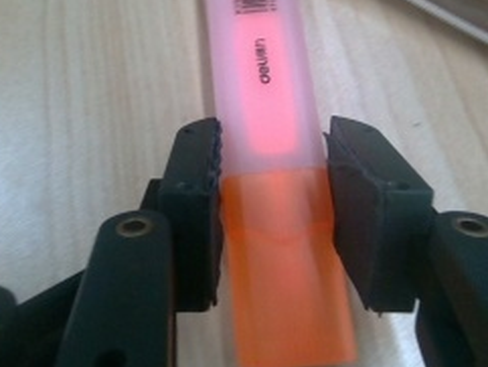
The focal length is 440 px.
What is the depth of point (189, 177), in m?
0.071
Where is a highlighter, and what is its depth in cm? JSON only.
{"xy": [288, 286], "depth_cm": 7.6}
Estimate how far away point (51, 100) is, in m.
0.122
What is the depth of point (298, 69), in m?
0.096
